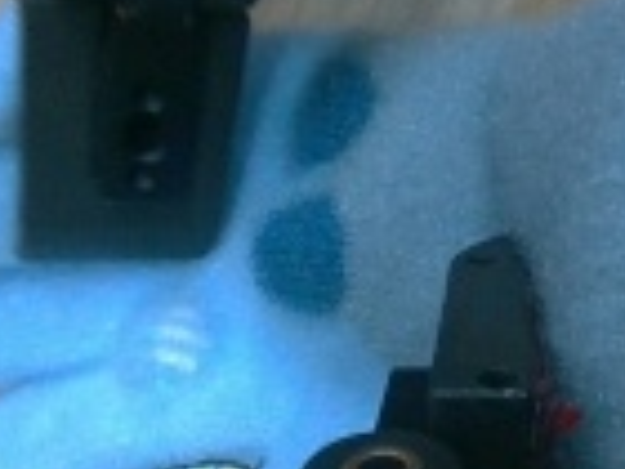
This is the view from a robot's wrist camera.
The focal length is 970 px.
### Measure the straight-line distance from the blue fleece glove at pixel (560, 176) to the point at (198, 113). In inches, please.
About 1.7 in, straight-line.

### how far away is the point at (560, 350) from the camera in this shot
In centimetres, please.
8.5 cm from the camera.

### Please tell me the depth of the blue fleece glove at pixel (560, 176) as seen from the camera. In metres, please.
Its depth is about 0.093 m.

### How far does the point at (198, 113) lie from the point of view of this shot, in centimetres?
Roughly 11.5 cm.

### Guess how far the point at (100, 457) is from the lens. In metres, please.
That's 0.123 m.

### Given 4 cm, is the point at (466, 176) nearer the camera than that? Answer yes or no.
No

